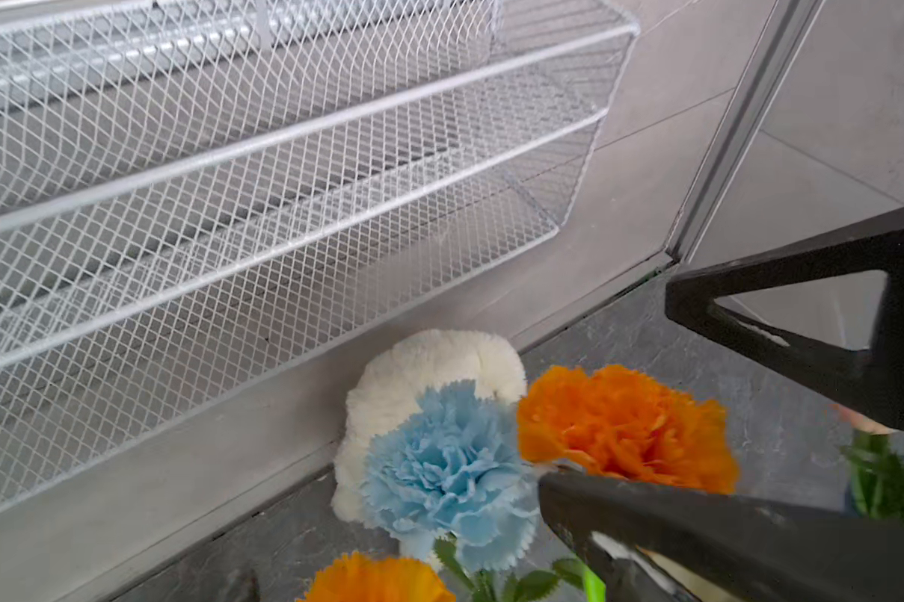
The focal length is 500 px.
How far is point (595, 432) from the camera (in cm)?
16.2
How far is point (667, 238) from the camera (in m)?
0.76
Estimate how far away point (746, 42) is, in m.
0.57
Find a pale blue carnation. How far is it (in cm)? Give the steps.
Pixel: (449, 473)
Edge pixels: (364, 498), (529, 465)
Apparent span = √((529 − 364)² + (498 − 465)²) = 168 px
Real span ≈ 5.6 cm
Depth = focal length × real span / apparent span = 500 × 5.6 / 168 = 16.7 cm
